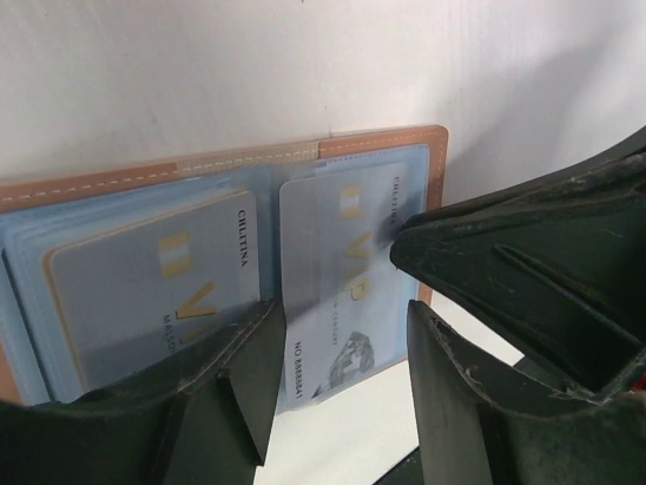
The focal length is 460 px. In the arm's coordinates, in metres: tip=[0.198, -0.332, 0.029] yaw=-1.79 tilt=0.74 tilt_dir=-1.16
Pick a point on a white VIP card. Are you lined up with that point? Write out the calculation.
White VIP card: at (341, 220)
Going straight down, the gripper lands at: (318, 284)
Offset right in the image ≈ 0.011 m
Offset up in the image ≈ 0.021 m
Image right, in the arm's axes = (cos(yaw), sin(yaw)) = (cos(-1.79), sin(-1.79)) = (-0.217, -0.976)
Image up, in the arm's axes = (-sin(yaw), cos(yaw)) = (0.976, -0.217)
Move = offset right × image right + offset up × image up = 0.011 × (-0.217, -0.976) + 0.021 × (0.976, -0.217) = (0.018, -0.015) m
Goal = tip + move = (0.198, -0.332) + (0.018, -0.015) = (0.216, -0.347) m
Distance to move = √(0.018² + (-0.015)²) = 0.023 m
Lined up (within 0.02 m)? 0.023 ≥ 0.02, so no
